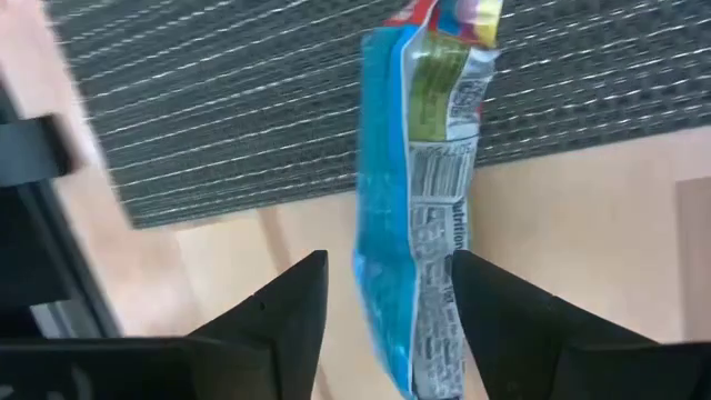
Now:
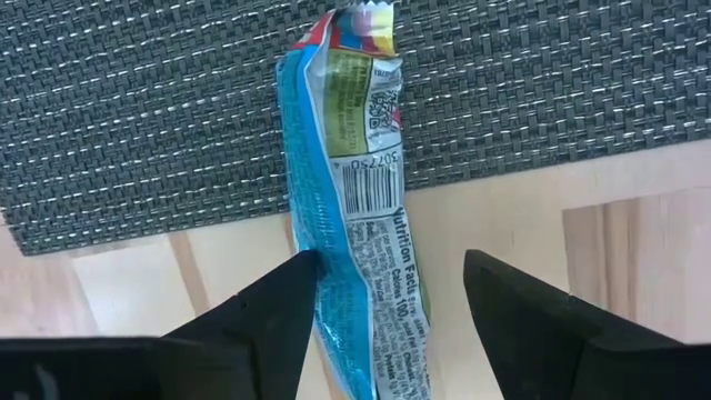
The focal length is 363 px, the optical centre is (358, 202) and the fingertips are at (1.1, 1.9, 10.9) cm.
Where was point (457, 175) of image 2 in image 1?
[552, 145]
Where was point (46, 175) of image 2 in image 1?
[149, 155]
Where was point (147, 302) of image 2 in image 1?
[236, 273]
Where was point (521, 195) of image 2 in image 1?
[626, 165]
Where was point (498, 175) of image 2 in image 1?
[600, 144]
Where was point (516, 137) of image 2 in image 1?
[624, 102]
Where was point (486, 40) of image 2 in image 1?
out of view
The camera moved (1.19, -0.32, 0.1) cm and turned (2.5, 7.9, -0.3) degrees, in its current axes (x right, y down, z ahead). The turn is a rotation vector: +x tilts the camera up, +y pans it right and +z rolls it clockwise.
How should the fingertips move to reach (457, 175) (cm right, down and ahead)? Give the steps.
Same point in image 1: (552, 145)
Lens distortion: small
Without the rotation = (552, 145) rotated by (-2.5, -7.9, 0.3) degrees = (491, 165)
Disparity in x = 491 - 457 = 34 px
Pixels from centre = 491 - 358 = 133 px
Depth = (focal length * move right - pixels from centre * move ahead) / disparity = (363 * 1.19 - 133 * 0.1) / 34 = (431.97 - 13.3) / 34 = 418.67 / 34 = 12.3 cm
Right of the camera = (x - centre x) * depth / focal length = (457 - 358) * 12.3 / 363 = 3.4 cm
Down from the camera = (y - centre y) * depth / focal length = (175 - 202) * 12.3 / 363 = -0.9 cm
From the fingertips = (right, down, depth) - fingertips = (3.4, -0.9, 12.3) - (1.1, 1.9, 10.9) = (2.3, -2.8, 1.4) cm
Between the fingers? no
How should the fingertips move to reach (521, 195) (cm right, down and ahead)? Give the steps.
Same point in image 1: (626, 165)
Lens distortion: small
Without the rotation = (626, 165) rotated by (-2.5, -7.9, 0.3) degrees = (555, 185)
Disparity in x = 555 - 521 = 34 px
Pixels from centre = 555 - 358 = 197 px
Depth = (focal length * move right - pixels from centre * move ahead) / disparity = (363 * 1.19 - 197 * 0.1) / 34 = (431.97 - 19.7) / 34 = 412.27 / 34 = 12.1 cm
Right of the camera = (x - centre x) * depth / focal length = (521 - 358) * 12.1 / 363 = 5.4 cm
Down from the camera = (y - centre y) * depth / focal length = (195 - 202) * 12.1 / 363 = -0.2 cm
From the fingertips = (right, down, depth) - fingertips = (5.4, -0.2, 12.1) - (1.1, 1.9, 10.9) = (4.3, -2.1, 1.2) cm
Between the fingers? no
